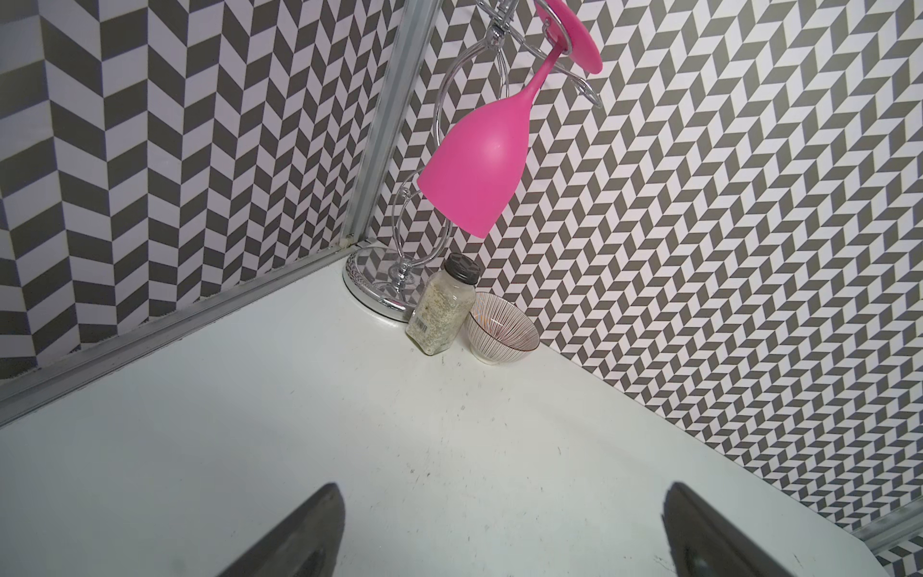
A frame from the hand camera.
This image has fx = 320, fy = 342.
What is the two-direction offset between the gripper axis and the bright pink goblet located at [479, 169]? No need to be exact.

1 centimetre to the left, 7 centimetres up.

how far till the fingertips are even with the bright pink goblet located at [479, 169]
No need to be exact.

23 centimetres.

